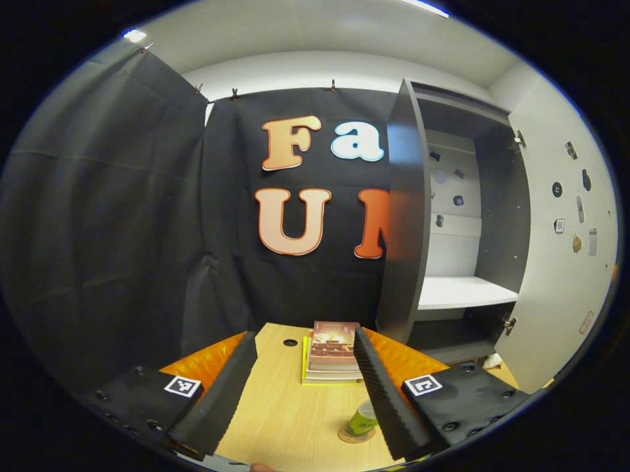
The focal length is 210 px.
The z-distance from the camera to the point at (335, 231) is 86.6 centimetres.
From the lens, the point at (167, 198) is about 64.8 centimetres away.
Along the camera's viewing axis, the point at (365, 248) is 84.1 centimetres out.
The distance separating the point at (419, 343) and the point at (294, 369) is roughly 40.0 centimetres.
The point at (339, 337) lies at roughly 57.5 centimetres from the camera.
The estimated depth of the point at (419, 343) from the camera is 49.4 centimetres.
